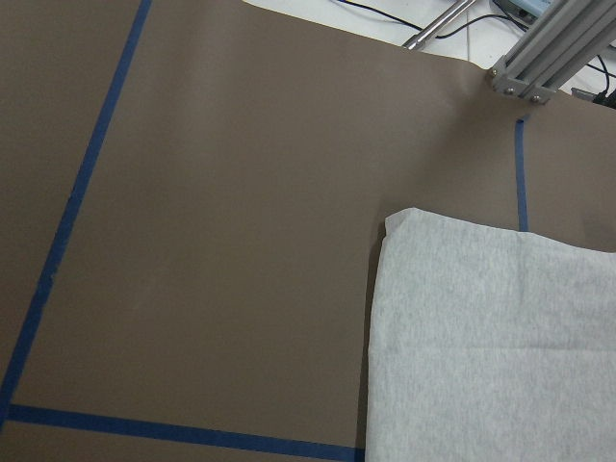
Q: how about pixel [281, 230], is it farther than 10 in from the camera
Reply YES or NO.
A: YES
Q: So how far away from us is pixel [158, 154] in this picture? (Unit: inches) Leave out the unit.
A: 14.6
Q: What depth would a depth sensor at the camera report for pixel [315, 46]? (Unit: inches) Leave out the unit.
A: 17.7
